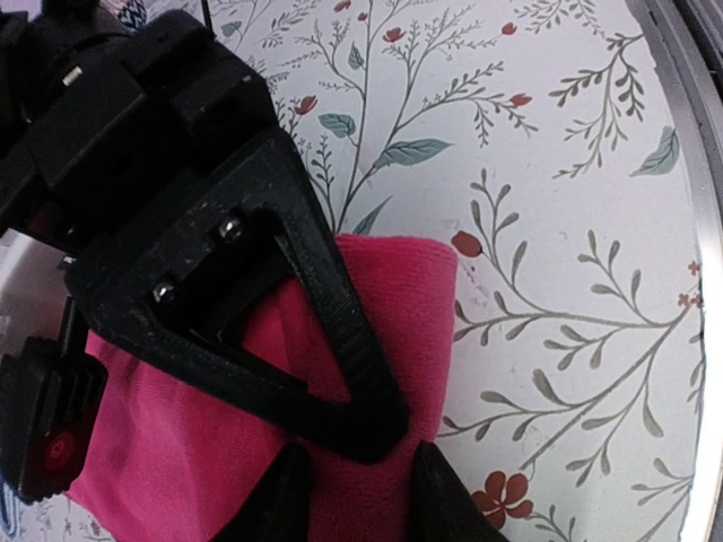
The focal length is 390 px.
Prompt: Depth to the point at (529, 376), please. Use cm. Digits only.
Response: 9.9

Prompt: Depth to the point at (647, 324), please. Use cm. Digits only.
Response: 8.7

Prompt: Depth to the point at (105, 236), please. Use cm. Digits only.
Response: 7.6

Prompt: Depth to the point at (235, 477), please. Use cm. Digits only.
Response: 10.2

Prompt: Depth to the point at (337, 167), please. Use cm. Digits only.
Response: 15.3

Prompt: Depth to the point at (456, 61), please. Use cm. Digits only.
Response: 14.5

